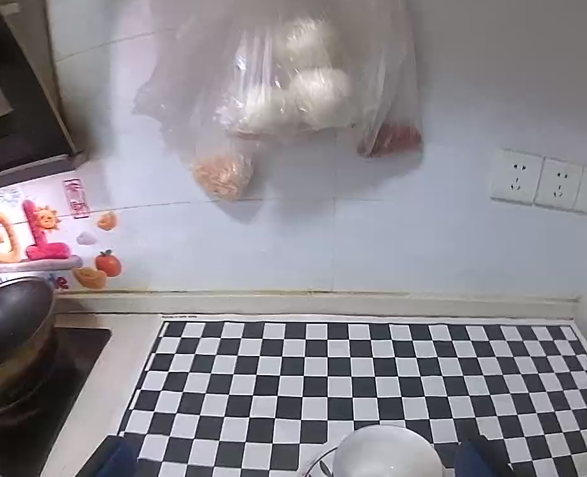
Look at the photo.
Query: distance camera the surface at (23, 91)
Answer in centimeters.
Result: 48.0 centimeters
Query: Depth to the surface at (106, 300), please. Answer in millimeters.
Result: 799 millimeters
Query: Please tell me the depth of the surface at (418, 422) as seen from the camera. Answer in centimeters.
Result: 51.7 centimeters
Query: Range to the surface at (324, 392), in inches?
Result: 22.9 inches
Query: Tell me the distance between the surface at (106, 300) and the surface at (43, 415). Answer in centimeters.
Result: 31.2 centimeters
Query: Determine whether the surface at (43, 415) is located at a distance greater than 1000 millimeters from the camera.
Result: nope
